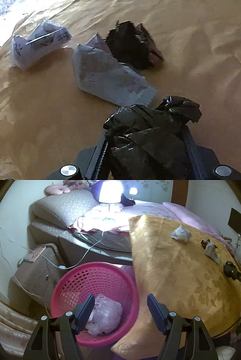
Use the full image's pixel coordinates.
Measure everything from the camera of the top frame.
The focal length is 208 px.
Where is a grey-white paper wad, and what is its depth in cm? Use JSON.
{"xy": [108, 76], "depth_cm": 16.8}
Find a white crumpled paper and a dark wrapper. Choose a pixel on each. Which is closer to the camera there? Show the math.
White crumpled paper: at (41, 48), depth ~ 21.2 cm
Dark wrapper: at (131, 46), depth ~ 18.6 cm
Comparison: 18.6 < 21.2
Answer: dark wrapper
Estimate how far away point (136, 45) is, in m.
0.186
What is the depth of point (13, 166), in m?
0.133
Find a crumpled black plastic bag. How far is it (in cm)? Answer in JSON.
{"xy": [148, 157], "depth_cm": 8.9}
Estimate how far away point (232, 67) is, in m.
0.189
